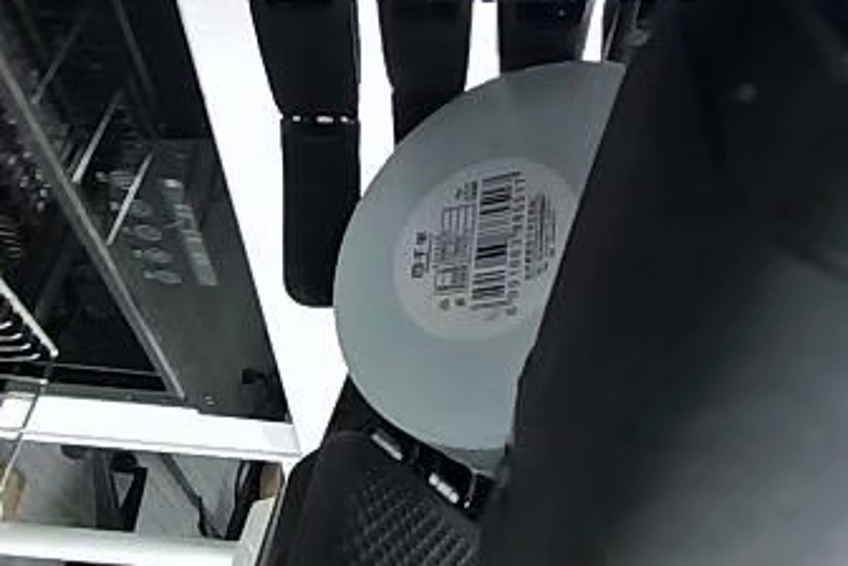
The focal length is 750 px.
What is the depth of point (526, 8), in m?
0.133
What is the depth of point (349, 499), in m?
0.133
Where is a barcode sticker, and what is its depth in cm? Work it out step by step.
Position in the image: (480, 243)
Edge pixels: (449, 337), (508, 160)
Apparent size = sqrt((508 - 449)**2 + (337 - 160)**2) = 187 px
Real size ~ 3.1 cm
Distance = focal length * real size / apparent size = 750 * 3.1 / 187 = 12.4 cm
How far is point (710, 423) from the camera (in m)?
0.051
